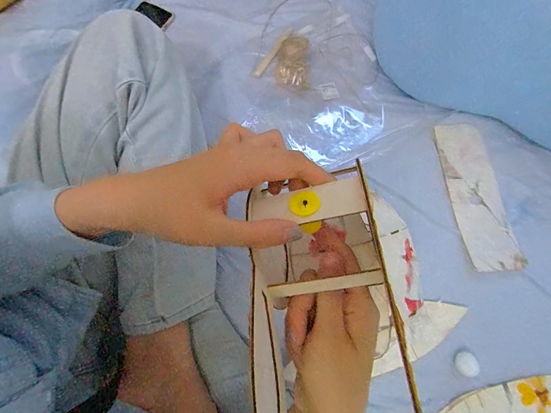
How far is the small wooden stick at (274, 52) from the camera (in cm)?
57.0
